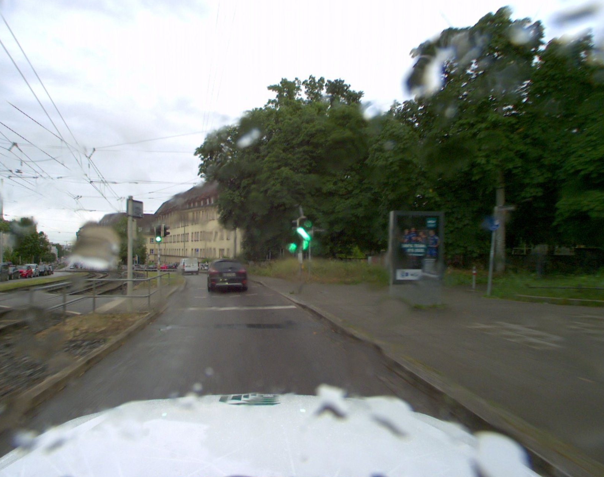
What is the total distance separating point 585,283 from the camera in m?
11.9

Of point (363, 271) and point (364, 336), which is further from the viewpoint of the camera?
point (363, 271)

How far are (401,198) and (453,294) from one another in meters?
12.3

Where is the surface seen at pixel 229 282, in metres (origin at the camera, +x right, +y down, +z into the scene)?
(-3.19, 1.87, 15.31)

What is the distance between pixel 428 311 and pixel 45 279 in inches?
1139

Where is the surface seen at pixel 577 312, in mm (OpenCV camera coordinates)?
(6243, 1717, 9602)

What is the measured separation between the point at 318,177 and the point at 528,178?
14.5m

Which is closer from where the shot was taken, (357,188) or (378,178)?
(378,178)

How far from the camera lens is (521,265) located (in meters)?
29.6

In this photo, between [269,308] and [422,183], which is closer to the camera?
[269,308]

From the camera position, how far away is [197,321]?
8.55m

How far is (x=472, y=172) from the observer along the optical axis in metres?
24.6

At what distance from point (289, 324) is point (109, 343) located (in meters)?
3.90

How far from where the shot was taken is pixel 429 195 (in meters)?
22.5

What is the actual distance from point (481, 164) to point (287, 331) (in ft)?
59.0

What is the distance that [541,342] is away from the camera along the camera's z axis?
623cm

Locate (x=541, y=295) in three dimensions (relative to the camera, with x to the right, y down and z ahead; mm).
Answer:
(6918, 1711, 12133)

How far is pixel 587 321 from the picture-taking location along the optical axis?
27.2ft

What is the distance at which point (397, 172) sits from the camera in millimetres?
23040

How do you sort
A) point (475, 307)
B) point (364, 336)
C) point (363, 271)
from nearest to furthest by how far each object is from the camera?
point (364, 336), point (475, 307), point (363, 271)

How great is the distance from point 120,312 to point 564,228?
20.5m

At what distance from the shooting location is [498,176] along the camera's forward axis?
2135cm

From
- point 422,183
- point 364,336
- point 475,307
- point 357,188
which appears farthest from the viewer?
point 357,188
